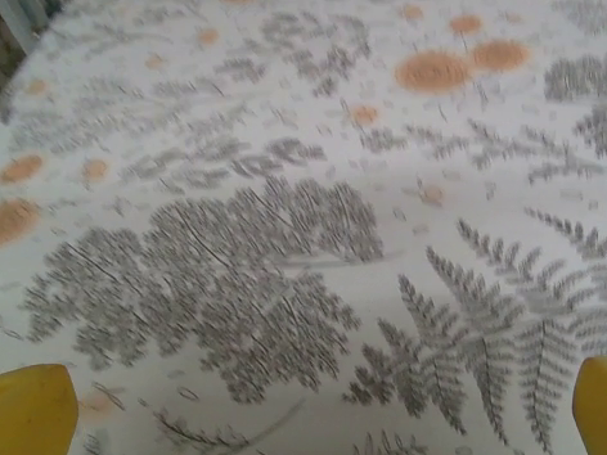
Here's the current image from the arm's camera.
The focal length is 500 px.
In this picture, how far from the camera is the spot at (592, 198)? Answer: 21.2 cm.
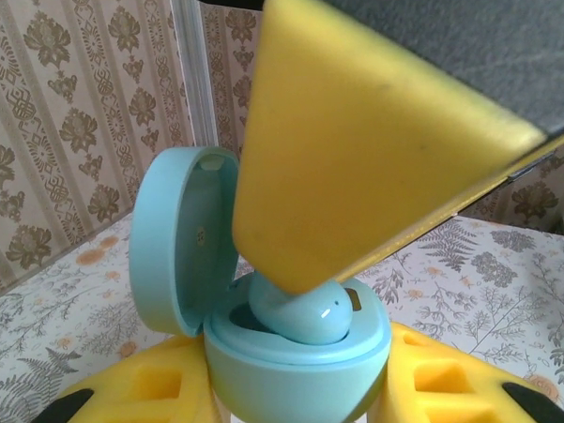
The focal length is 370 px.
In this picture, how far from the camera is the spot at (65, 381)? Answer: 38.8 cm.
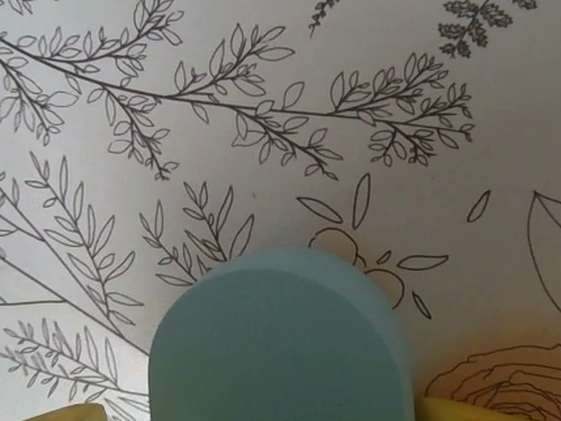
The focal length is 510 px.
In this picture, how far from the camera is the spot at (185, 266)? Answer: 10.0 cm.
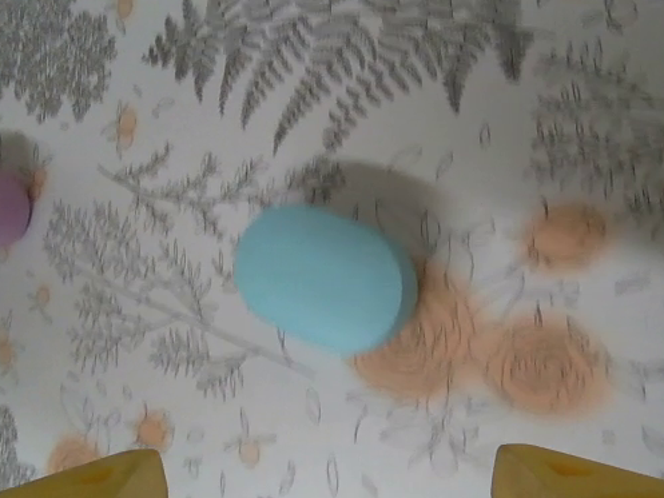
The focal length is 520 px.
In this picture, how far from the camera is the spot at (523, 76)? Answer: 16.2 cm.
